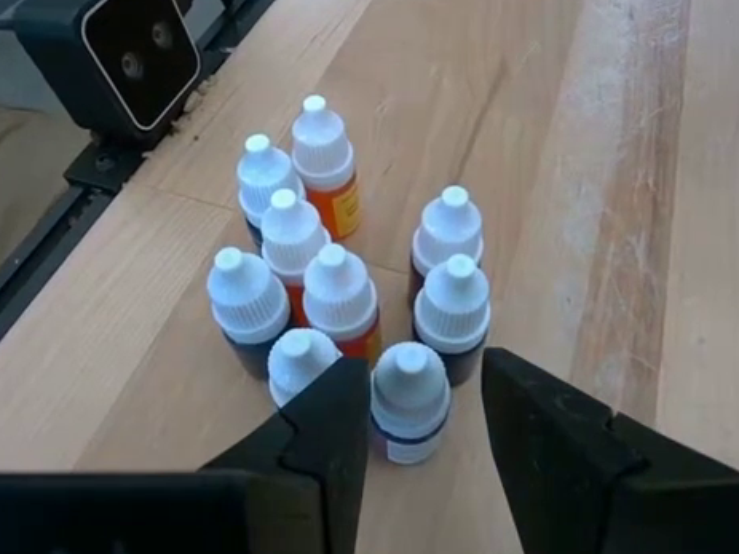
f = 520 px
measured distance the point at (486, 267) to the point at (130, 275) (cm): 11.3
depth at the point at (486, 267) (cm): 16.3
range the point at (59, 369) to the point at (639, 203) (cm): 18.9
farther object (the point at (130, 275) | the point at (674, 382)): point at (130, 275)
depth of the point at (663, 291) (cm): 15.6
